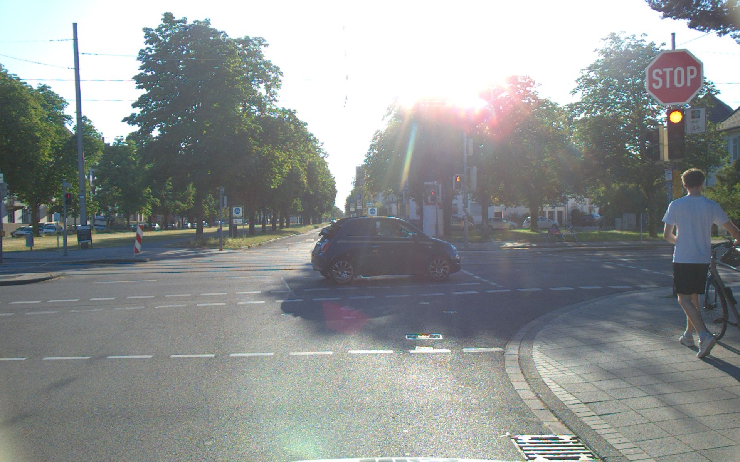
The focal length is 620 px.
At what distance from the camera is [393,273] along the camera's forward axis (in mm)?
14322

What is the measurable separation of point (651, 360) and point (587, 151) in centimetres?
3196

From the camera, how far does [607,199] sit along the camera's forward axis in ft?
202

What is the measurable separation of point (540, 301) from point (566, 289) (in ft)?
5.51

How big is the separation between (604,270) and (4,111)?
5653cm

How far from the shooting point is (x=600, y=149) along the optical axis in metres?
36.5

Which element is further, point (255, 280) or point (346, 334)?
point (255, 280)

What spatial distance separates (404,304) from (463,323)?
2100 mm

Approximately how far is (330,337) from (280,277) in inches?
307

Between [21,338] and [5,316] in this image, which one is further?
[5,316]

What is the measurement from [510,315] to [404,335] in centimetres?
244

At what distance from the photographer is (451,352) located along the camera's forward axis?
24.1ft

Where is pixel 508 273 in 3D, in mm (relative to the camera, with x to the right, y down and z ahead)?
(3355, 1116, 15750)

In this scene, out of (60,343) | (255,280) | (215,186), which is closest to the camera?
(60,343)

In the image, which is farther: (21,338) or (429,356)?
(21,338)

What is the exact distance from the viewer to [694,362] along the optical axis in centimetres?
615

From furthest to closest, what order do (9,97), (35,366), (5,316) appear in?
(9,97) → (5,316) → (35,366)

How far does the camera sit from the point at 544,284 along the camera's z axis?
1345 centimetres

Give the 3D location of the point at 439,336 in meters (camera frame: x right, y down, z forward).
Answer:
(0.83, 1.37, 8.21)

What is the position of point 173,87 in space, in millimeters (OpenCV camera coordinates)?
(-11637, -7623, 35674)

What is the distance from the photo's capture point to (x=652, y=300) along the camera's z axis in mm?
10356

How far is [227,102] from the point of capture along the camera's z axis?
131ft

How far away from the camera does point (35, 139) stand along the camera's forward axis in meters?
59.9
